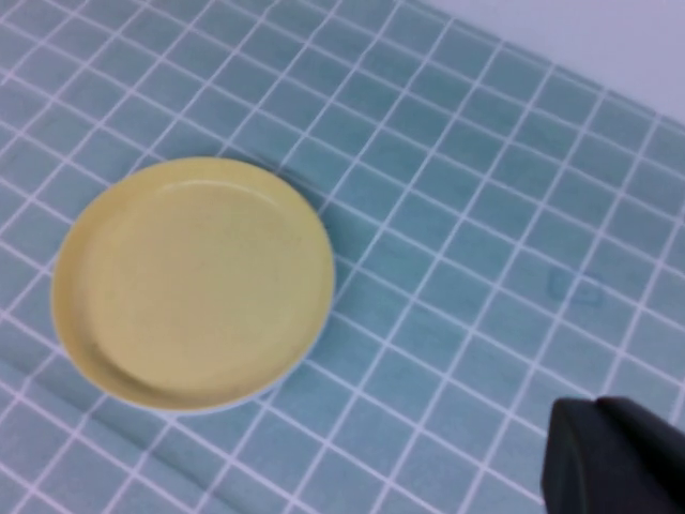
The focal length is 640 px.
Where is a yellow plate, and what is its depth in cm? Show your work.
Position in the image: (193, 280)
Endpoints: (53, 317), (330, 251)
Size in the image = sqrt((330 - 53)^2 + (317 - 251)^2) = 285 px
True size ≈ 19.2 cm
Distance = focal length * true size / size in the image = 640 * 19.2 / 285 = 43.1 cm
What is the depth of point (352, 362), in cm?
44.6
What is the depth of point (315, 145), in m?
0.518
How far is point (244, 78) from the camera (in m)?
0.542
